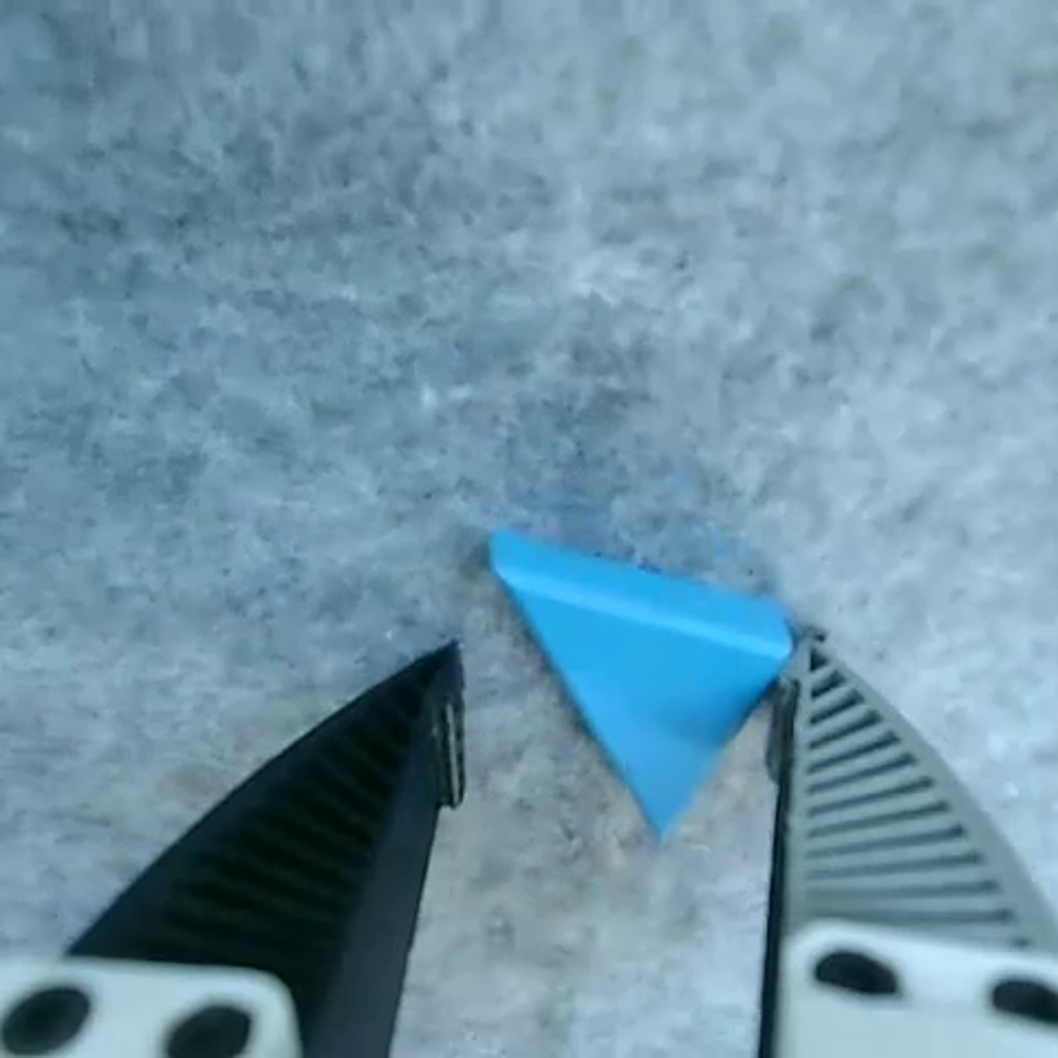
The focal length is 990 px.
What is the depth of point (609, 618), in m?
0.106
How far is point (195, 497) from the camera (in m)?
0.102
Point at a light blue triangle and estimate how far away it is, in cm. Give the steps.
Position in the image: (646, 662)
Endpoints: (570, 689), (726, 590)
Span in the image = sqrt((726 - 570)^2 + (689 - 590)^2) = 185 px
True span ≈ 2.1 cm
Depth = focal length * true span / span in the image = 990 * 2.1 / 185 = 11.2 cm
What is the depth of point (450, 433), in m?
0.100
